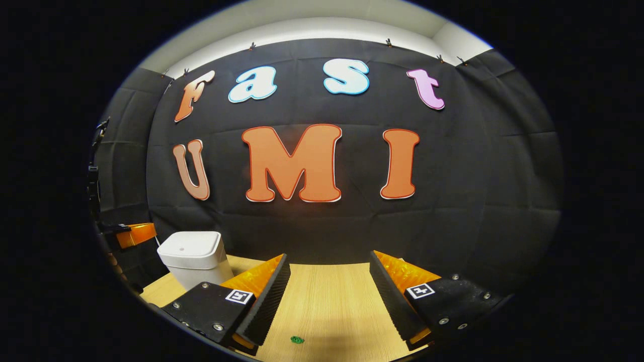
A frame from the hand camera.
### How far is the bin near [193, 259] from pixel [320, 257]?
0.512 meters

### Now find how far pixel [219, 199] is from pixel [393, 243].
0.793 meters

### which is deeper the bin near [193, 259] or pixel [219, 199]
pixel [219, 199]

